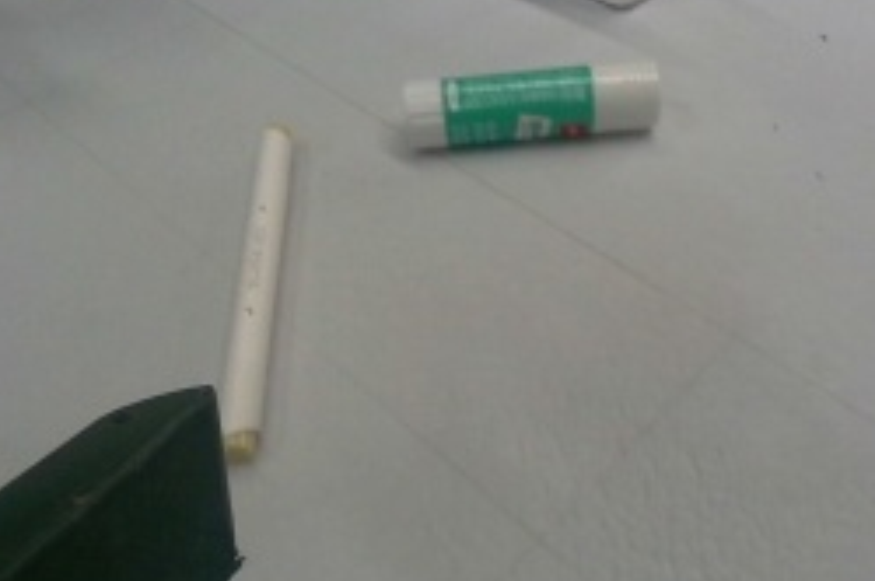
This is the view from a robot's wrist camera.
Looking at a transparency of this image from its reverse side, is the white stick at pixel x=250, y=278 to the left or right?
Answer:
right
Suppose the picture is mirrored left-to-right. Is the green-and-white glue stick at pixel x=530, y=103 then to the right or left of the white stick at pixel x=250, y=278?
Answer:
left
